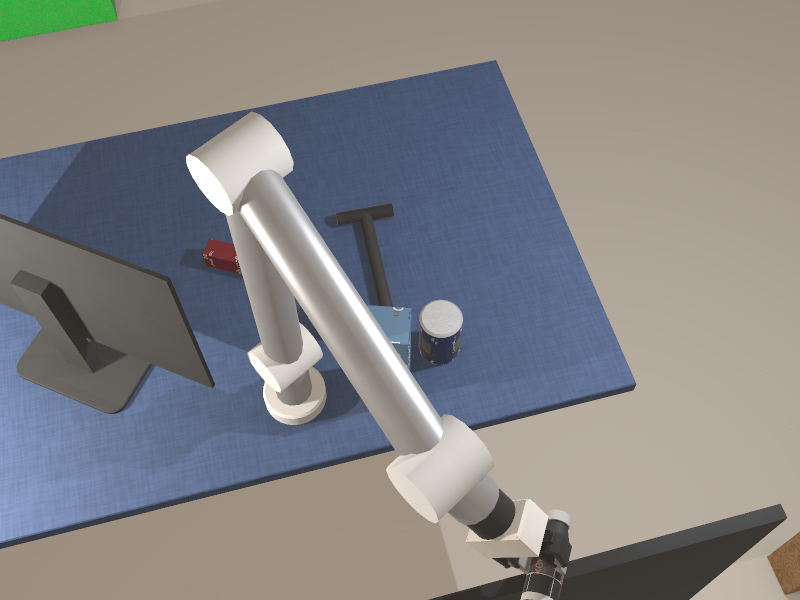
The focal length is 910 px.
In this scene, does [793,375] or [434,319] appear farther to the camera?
[793,375]

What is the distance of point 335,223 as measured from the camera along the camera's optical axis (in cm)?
178.0

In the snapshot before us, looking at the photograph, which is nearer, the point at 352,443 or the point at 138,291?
the point at 138,291

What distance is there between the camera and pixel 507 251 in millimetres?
1744

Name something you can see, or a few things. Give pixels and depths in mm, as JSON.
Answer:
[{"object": "can", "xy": [440, 331], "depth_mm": 1532}]

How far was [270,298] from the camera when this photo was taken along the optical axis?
1234mm

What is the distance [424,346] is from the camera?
1585 mm

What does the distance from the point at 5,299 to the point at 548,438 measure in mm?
1517

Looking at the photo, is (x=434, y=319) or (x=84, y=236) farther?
(x=84, y=236)

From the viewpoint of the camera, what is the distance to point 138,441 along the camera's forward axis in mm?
1554

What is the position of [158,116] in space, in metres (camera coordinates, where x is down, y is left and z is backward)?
(-0.632, 0.832, -3.146)

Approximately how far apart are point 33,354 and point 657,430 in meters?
1.68

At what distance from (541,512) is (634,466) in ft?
5.00

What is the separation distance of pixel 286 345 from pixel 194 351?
14.5 cm

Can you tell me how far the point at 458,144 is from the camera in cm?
187.8

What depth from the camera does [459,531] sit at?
241.0 centimetres

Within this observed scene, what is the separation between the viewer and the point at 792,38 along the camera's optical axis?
331.4 centimetres

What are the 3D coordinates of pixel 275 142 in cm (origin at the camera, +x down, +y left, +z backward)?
(-17.3, 13.7, -100.5)
